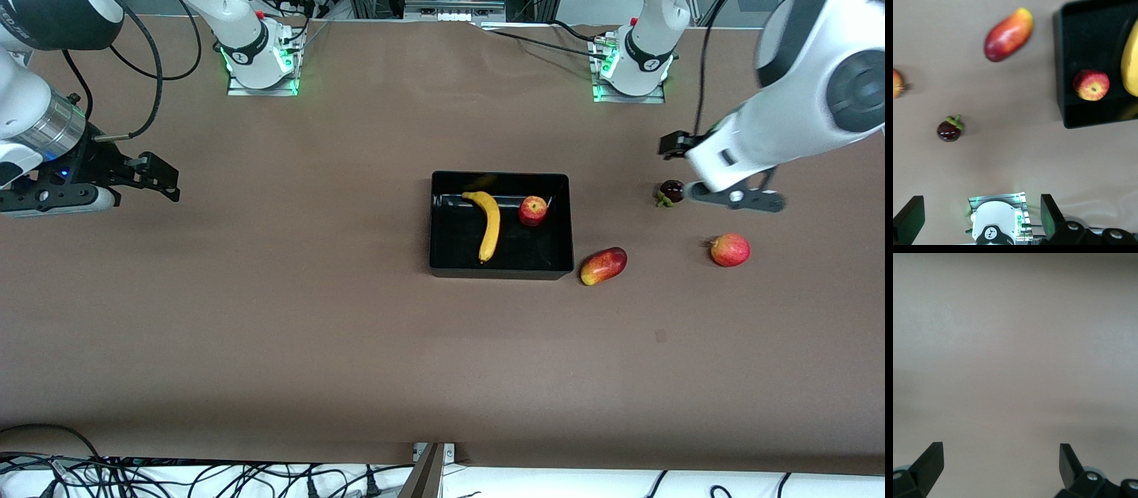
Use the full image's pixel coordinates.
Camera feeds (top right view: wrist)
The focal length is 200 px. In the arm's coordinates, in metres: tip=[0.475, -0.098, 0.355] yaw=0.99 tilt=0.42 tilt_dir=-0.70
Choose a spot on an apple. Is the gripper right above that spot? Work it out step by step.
Apple: at (1092, 84)
Where the gripper would land: (998, 78)
Error right in the image ≈ 0.201 m
Error up in the image ≈ 0.002 m
Image right, in the arm's axes = (cos(yaw), sin(yaw)) = (cos(0.99), sin(0.99)) = (0.549, 0.836)
Image up, in the arm's axes = (-sin(yaw), cos(yaw)) = (-0.836, 0.549)
Move = error right × image right + error up × image up = 0.201 × (0.549, 0.836) + 0.002 × (-0.836, 0.549) = (0.109, 0.169) m
Target = tip + move = (0.475, -0.098) + (0.109, 0.169) = (0.584, 0.071) m
Distance to move = √(0.109² + 0.169²) = 0.201 m
Lined up (within 0.02 m)? 0.201 ≥ 0.02, so no
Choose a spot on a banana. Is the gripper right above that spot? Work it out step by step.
Banana: at (1136, 57)
Where the gripper would land: (998, 78)
Error right in the image ≈ 0.293 m
Error up in the image ≈ 0.053 m
Image right, in the arm's axes = (cos(yaw), sin(yaw)) = (cos(0.99), sin(0.99)) = (0.549, 0.836)
Image up, in the arm's axes = (-sin(yaw), cos(yaw)) = (-0.836, 0.549)
Move = error right × image right + error up × image up = 0.293 × (0.549, 0.836) + 0.053 × (-0.836, 0.549) = (0.117, 0.274) m
Target = tip + move = (0.475, -0.098) + (0.117, 0.274) = (0.592, 0.176) m
Distance to move = √(0.117² + 0.274²) = 0.298 m
Lined up (within 0.02 m)? 0.298 ≥ 0.02, so no
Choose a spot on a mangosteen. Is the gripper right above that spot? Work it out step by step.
Mangosteen: at (949, 131)
Where the gripper would land: (998, 78)
Error right in the image ≈ -0.123 m
Error up in the image ≈ -0.118 m
Image right, in the arm's axes = (cos(yaw), sin(yaw)) = (cos(0.99), sin(0.99)) = (0.549, 0.836)
Image up, in the arm's axes = (-sin(yaw), cos(yaw)) = (-0.836, 0.549)
Move = error right × image right + error up × image up = -0.123 × (0.549, 0.836) + (-0.118) × (-0.836, 0.549) = (0.031, -0.168) m
Target = tip + move = (0.475, -0.098) + (0.031, -0.168) = (0.506, -0.266) m
Distance to move = √(0.031² + (-0.168)²) = 0.171 m
Lined up (within 0.02 m)? 0.171 ≥ 0.02, so no
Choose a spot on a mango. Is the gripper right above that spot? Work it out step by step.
Mango: at (1008, 35)
Where the gripper would land: (998, 78)
Error right in the image ≈ 0.023 m
Error up in the image ≈ 0.100 m
Image right, in the arm's axes = (cos(yaw), sin(yaw)) = (cos(0.99), sin(0.99)) = (0.549, 0.836)
Image up, in the arm's axes = (-sin(yaw), cos(yaw)) = (-0.836, 0.549)
Move = error right × image right + error up × image up = 0.023 × (0.549, 0.836) + 0.100 × (-0.836, 0.549) = (-0.071, 0.074) m
Target = tip + move = (0.475, -0.098) + (-0.071, 0.074) = (0.404, -0.024) m
Distance to move = √((-0.071)² + 0.074²) = 0.103 m
Lined up (within 0.02 m)? 0.103 ≥ 0.02, so no
